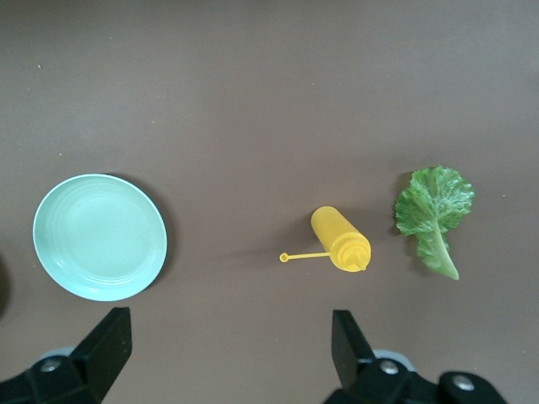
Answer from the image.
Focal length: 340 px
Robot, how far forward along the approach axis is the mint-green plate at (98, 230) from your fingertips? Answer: about 362 millimeters
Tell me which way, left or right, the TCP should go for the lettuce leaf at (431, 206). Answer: right
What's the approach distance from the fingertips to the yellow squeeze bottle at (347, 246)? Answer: about 220 millimeters
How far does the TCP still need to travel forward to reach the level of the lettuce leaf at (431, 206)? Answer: about 343 millimeters
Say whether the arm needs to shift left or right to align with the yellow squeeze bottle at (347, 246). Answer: right
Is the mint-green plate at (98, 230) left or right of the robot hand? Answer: left
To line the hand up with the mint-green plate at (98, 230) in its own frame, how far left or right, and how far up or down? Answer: left by 230 millimeters / down by 41 millimeters
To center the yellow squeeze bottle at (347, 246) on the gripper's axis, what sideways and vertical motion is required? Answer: right by 114 millimeters / down by 27 millimeters
